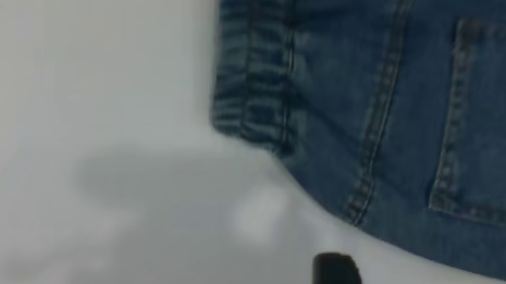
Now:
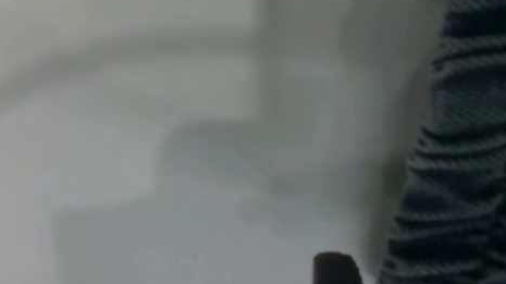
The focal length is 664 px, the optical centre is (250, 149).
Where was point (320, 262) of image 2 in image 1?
on the gripper
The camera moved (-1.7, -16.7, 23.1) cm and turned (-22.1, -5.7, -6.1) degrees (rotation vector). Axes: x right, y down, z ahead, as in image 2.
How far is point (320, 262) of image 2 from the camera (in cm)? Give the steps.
In image 1: it moves with the camera, so can't triangulate
Estimated depth ≈ 11.9 cm
